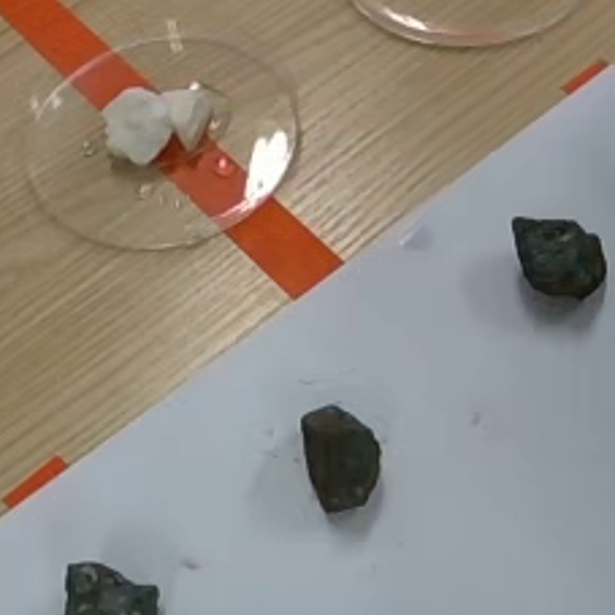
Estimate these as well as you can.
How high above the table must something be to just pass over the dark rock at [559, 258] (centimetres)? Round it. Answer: roughly 2 centimetres
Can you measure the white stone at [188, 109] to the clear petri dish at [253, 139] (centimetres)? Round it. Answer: roughly 2 centimetres
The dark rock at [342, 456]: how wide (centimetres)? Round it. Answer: roughly 2 centimetres
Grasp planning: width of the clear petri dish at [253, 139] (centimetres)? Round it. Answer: roughly 9 centimetres
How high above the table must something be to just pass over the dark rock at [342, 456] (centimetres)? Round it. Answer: roughly 2 centimetres
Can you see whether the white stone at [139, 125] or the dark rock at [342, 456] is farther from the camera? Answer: the white stone
